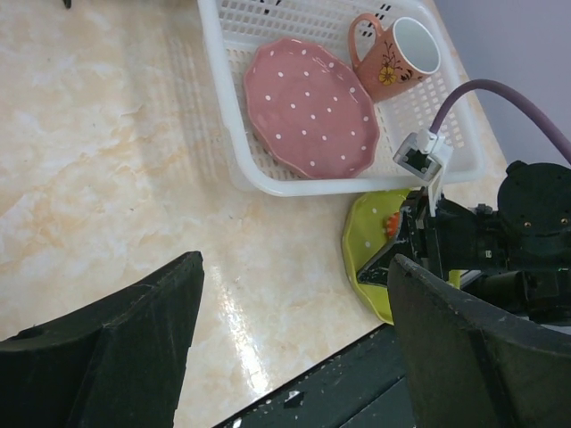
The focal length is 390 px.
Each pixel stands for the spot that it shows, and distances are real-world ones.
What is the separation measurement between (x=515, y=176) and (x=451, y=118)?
25.0 cm

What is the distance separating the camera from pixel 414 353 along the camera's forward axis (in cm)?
11.4

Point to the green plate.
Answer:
(366, 254)

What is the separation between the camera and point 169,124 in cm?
40.3

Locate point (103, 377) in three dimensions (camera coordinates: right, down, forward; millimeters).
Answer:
(-36, 32, 75)

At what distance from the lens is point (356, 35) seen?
516 mm

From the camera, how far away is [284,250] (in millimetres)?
429

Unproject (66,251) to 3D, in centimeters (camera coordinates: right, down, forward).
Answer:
(-18.4, 3.1, 32.5)

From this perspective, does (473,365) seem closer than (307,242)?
Yes

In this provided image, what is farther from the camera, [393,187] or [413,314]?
[393,187]

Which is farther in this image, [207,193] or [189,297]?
[207,193]

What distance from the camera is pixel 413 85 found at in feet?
1.618

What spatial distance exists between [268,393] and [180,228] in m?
0.182

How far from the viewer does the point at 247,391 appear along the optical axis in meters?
0.365

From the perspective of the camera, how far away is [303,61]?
50.4 centimetres

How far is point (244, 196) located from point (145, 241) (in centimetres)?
11.4

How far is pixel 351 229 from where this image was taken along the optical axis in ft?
1.549
